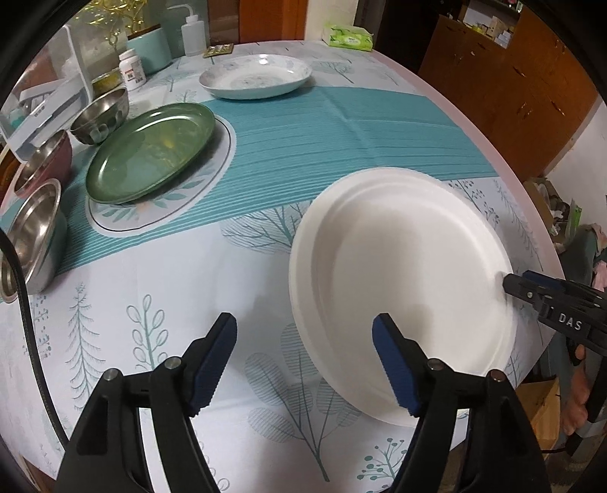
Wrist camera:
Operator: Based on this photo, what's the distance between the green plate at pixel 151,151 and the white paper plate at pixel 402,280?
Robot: 0.300 metres.
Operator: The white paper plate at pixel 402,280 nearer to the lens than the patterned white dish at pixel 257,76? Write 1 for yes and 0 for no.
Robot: 1
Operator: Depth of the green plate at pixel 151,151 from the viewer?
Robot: 0.213 metres.
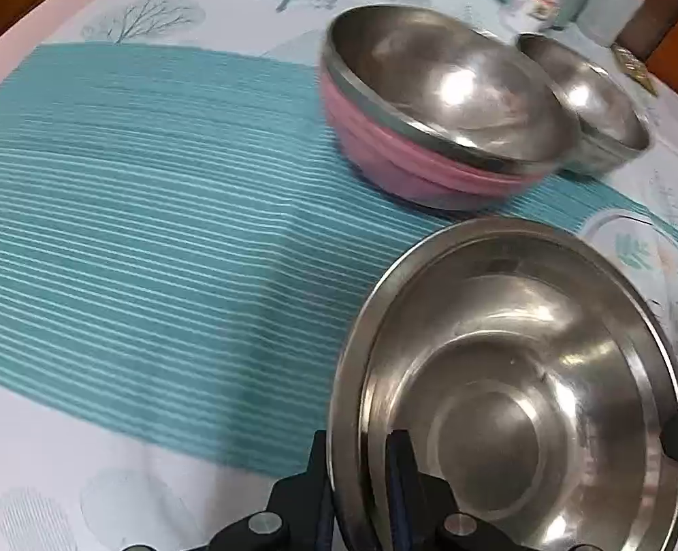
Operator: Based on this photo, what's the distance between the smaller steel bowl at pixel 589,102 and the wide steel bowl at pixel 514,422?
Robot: 0.237 metres.
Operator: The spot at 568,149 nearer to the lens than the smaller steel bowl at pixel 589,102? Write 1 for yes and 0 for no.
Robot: 1
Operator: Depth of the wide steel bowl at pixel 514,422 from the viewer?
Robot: 0.151 metres.
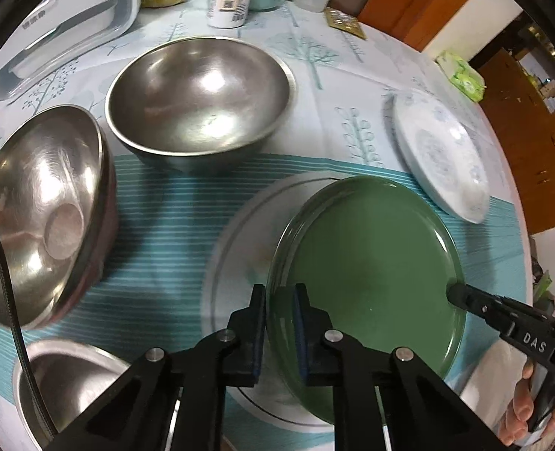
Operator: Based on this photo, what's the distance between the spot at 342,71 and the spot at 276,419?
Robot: 0.346 metres.
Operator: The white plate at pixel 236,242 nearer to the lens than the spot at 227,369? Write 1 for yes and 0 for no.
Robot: 0
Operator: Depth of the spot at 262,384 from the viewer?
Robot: 0.123 metres.
